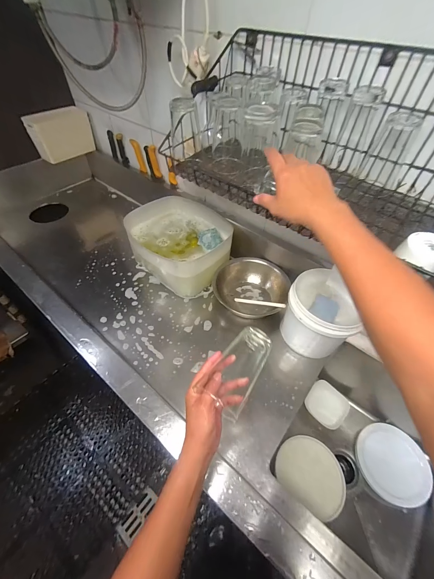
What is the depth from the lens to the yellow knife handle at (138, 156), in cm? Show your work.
Edges: (133, 139), (146, 175)
Physical size across the line of sight ≈ 18.1 cm
Apparent size = √((146 − 133)² + (175 − 139)²) = 38 px
Focal length ≈ 250 px
Depth = focal length × physical size ÷ apparent size = 250 × 18.1 ÷ 38 = 119.1 cm
